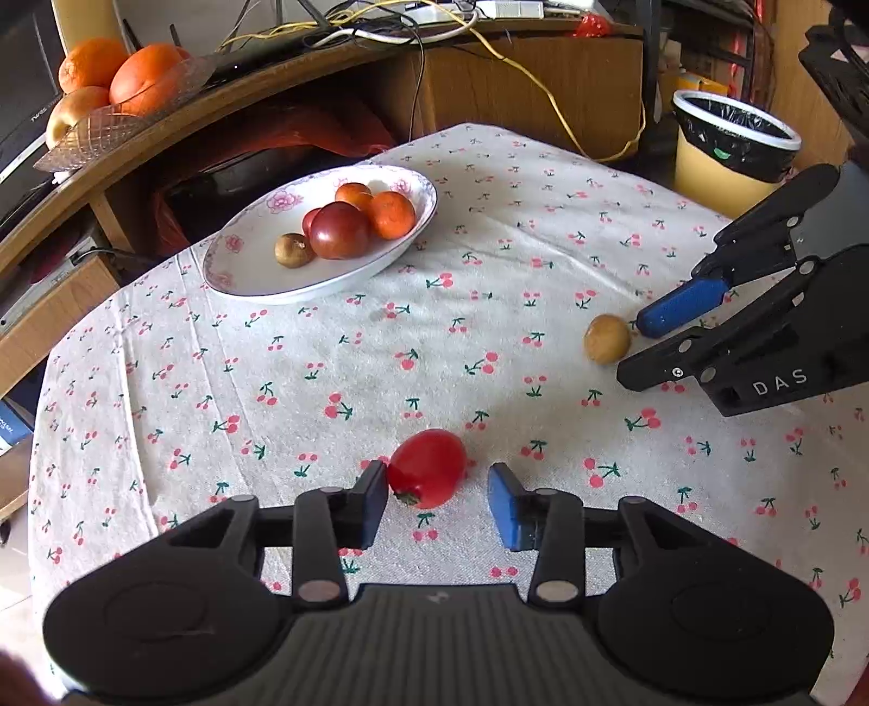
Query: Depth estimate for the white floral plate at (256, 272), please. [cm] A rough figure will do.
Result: 28 cm
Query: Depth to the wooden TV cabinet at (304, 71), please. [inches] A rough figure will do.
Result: 12 in
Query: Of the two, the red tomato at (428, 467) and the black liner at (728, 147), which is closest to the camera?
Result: the red tomato
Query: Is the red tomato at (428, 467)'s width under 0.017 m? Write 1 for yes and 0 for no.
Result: 0
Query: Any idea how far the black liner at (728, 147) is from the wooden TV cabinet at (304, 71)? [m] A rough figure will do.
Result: 0.62 m
